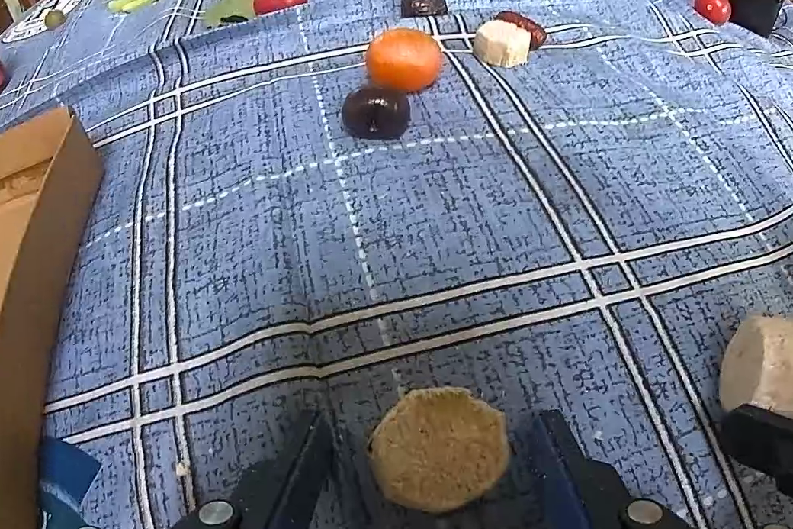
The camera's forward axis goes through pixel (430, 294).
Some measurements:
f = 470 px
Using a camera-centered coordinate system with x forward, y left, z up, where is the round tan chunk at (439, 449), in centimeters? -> [10.2, -0.2, -3.4]
